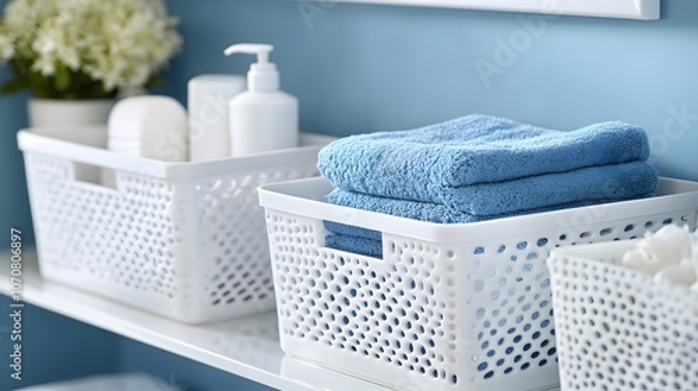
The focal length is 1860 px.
Compute the real length of the folded blue towel at (422, 214).
A. 0.50 metres B. 0.28 metres

B. 0.28 metres

Looking at this picture, how long is the blue terry towel at (517, 194)?
A. 0.27 metres B. 0.14 metres

A. 0.27 metres

From this vantage point, how far off is the soap dispenser pump at (261, 108)?
A. 1.30 metres B. 1.83 metres

B. 1.83 metres

